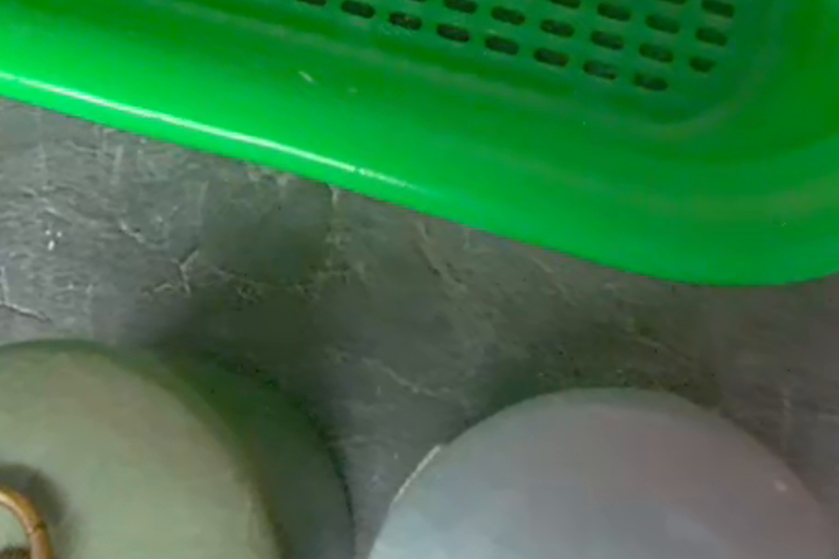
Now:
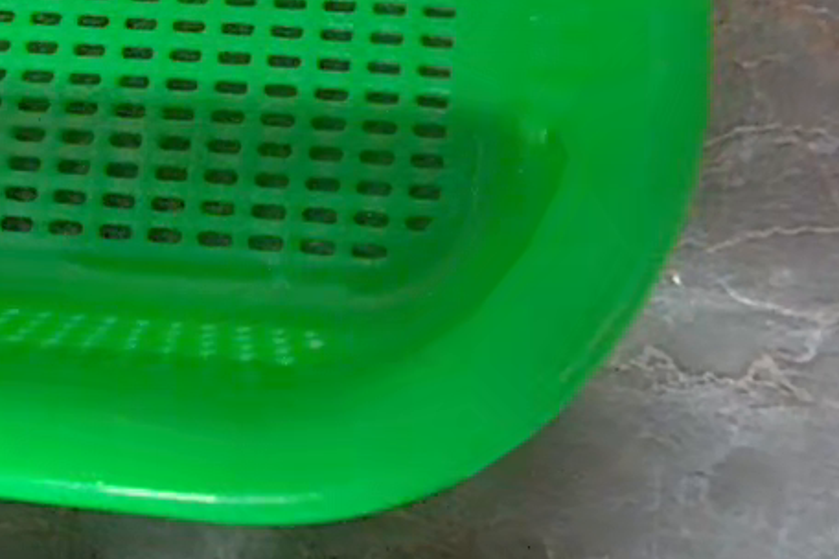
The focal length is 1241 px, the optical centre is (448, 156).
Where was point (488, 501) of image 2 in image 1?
[734, 343]
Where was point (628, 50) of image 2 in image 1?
out of view
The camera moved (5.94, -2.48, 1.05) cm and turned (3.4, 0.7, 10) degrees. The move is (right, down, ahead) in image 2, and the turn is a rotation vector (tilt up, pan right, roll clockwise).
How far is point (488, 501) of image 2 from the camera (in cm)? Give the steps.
In image 1: (734, 343)
Lens distortion: small, but non-square pixels can throw off triangulation
Depth by eye: about 26.6 cm
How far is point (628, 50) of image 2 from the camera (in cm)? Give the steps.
In image 1: out of view, so can't triangulate
Depth by eye: about 18.4 cm
